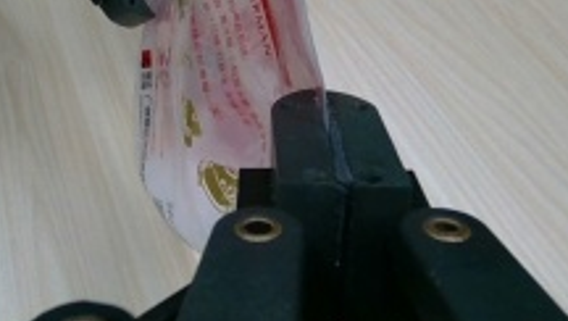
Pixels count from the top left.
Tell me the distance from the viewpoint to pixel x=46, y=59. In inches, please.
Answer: Close to 15in.
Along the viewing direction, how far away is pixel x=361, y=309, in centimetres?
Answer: About 9cm from the camera.
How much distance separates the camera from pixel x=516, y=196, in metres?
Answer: About 0.35m from the camera.
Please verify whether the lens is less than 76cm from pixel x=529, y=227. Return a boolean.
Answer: true
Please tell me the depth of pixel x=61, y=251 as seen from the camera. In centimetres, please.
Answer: It's 31cm away.
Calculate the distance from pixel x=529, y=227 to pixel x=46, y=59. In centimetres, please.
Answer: Roughly 32cm in a straight line.
